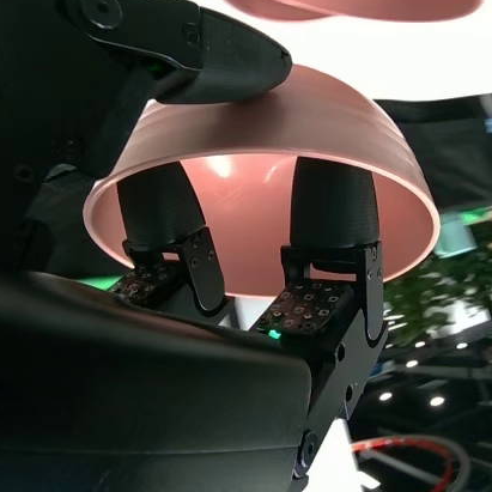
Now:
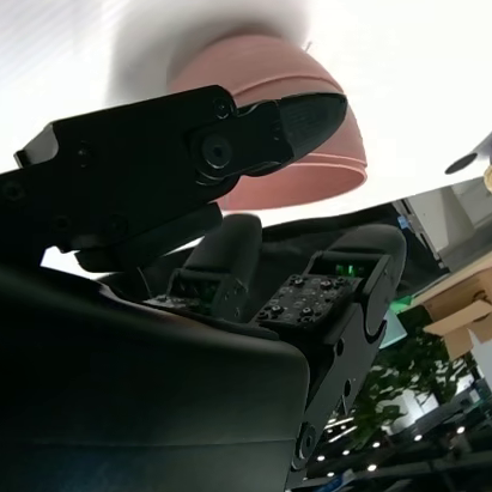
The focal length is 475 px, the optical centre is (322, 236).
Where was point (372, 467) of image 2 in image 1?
[413, 363]
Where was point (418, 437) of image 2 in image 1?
[461, 345]
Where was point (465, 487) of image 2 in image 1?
out of view
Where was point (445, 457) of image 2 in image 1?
[485, 368]
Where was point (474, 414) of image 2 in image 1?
out of view
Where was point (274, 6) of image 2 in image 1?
out of view
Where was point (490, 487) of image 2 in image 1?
out of view
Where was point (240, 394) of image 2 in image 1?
on the gripper
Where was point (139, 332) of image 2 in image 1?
on the gripper
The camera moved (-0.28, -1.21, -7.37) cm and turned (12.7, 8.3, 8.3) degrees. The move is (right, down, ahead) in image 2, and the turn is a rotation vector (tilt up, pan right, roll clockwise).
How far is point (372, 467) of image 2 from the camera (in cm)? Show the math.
Same point in image 1: (413, 363)
Lens distortion: small
Without the rotation = (413, 363) rotated by (-12.7, -8.3, -8.3) degrees = (374, 470)
Parallax in y = 470 - 467 = 3 px, too small to triangulate
Estimated depth ~ 474.5 cm
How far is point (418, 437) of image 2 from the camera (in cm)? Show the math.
Same point in image 1: (461, 345)
Lens distortion: small
Without the rotation = (461, 345) rotated by (-12.7, -8.3, -8.3) degrees = (419, 440)
Parallax in y = 440 - 437 = 3 px, too small to triangulate
Estimated depth ~ 461.0 cm
